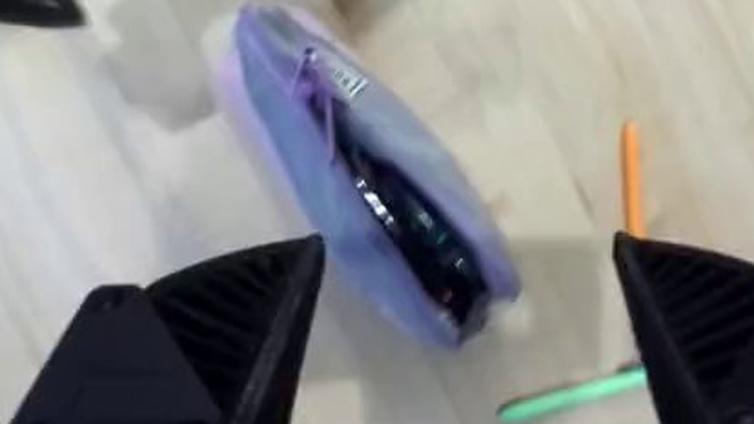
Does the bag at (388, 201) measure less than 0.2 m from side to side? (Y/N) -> Y
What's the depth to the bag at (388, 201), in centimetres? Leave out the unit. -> 34.5
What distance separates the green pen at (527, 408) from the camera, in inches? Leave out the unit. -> 16.5
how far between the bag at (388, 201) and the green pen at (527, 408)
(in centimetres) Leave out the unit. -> 17.1
